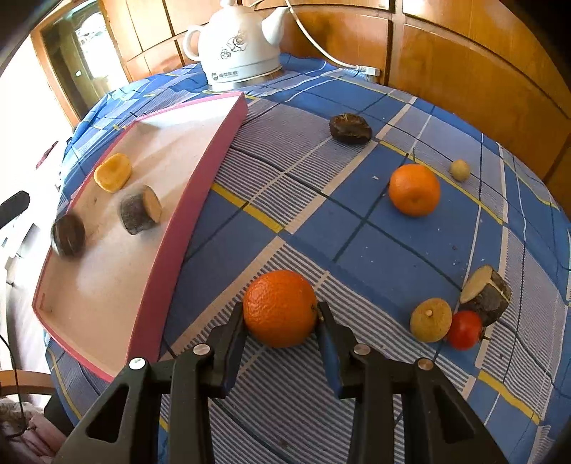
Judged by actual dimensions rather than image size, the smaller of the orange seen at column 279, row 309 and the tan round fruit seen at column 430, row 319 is the tan round fruit.
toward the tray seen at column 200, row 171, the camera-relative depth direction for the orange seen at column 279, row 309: farther
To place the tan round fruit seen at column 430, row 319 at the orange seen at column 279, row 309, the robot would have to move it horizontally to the left in the image.
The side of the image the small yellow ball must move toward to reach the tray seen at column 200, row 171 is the left.
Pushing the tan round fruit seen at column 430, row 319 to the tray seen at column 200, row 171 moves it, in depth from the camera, farther
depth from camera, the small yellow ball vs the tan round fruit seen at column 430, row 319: farther
